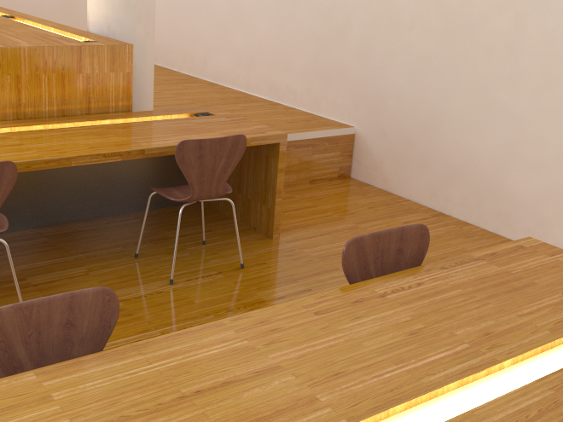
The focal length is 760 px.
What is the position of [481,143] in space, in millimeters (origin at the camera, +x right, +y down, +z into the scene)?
(1206, -408, 4593)

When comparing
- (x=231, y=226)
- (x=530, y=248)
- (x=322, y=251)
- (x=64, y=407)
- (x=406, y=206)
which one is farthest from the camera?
(x=406, y=206)

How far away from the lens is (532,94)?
14.0 feet

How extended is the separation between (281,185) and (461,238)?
1146mm

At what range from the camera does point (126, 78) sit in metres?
4.23

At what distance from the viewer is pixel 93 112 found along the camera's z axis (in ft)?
13.7

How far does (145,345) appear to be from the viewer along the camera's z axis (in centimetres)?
181

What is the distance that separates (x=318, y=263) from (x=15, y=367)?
7.61 feet

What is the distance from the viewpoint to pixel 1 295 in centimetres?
332

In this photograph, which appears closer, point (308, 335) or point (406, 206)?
point (308, 335)

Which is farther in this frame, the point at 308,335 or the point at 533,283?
the point at 533,283

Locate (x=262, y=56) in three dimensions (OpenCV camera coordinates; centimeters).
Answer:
(-16, -127, 619)

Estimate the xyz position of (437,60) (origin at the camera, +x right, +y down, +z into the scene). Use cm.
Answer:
(98, -95, 477)

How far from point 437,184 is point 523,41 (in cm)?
108

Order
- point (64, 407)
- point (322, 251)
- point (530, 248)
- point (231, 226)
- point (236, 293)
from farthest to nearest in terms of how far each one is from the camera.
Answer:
point (231, 226), point (322, 251), point (236, 293), point (530, 248), point (64, 407)

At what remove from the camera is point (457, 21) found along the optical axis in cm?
460

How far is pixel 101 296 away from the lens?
1.88 m

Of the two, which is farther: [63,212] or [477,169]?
[477,169]

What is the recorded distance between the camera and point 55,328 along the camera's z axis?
1833 millimetres

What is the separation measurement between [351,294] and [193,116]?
8.01 ft

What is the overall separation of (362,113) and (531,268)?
3036 millimetres

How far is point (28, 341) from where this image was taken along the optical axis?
5.89 feet

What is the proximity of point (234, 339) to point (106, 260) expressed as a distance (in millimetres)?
2051
